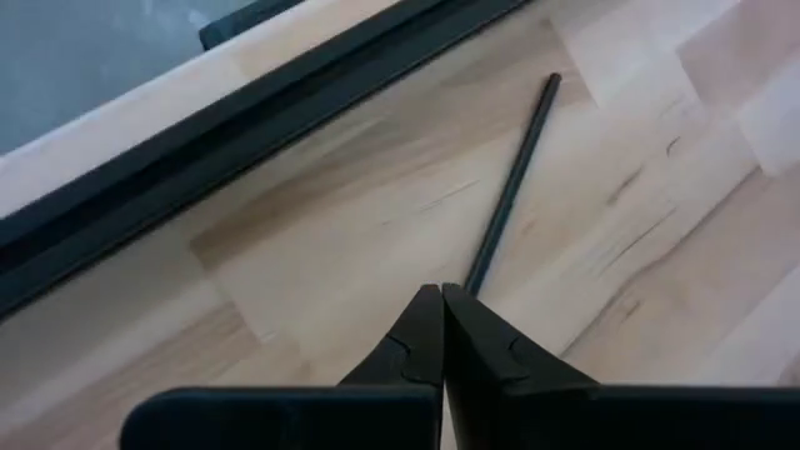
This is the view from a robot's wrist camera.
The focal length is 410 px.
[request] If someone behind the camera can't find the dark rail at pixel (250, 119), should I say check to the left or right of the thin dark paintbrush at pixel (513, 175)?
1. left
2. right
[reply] 1. left
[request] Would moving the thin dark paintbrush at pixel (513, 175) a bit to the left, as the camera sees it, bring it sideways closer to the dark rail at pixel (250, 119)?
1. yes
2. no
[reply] 1. yes
